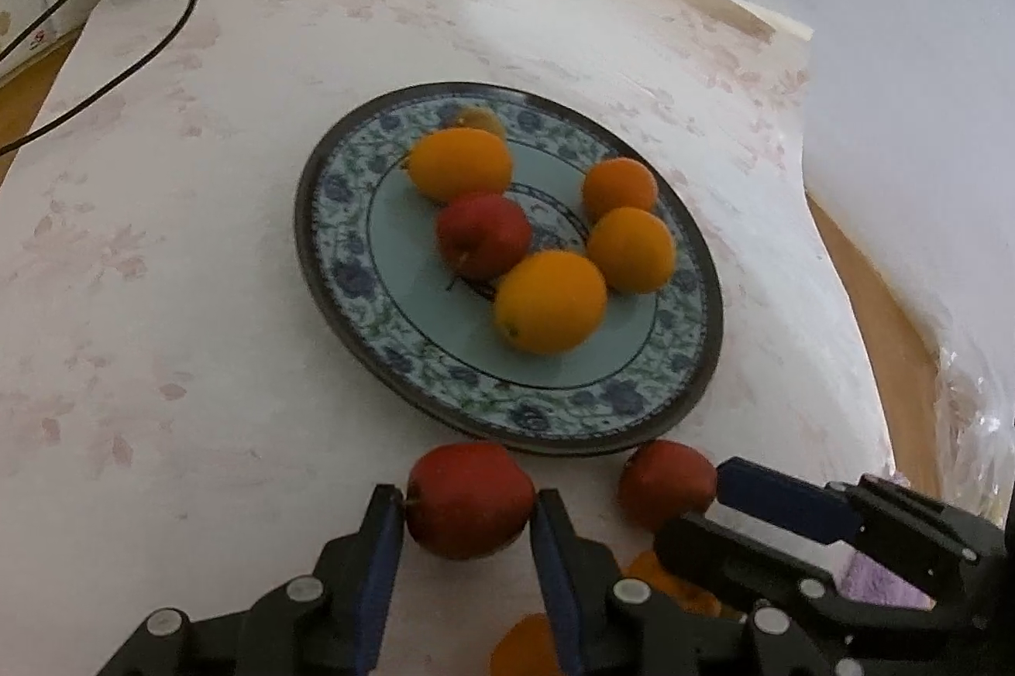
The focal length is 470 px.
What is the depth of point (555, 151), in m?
0.21
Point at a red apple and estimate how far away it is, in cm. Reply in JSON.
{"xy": [471, 497], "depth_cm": 10.6}
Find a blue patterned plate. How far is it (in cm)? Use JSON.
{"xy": [367, 252], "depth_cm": 15.9}
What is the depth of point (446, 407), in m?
0.14
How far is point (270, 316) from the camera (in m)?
0.15
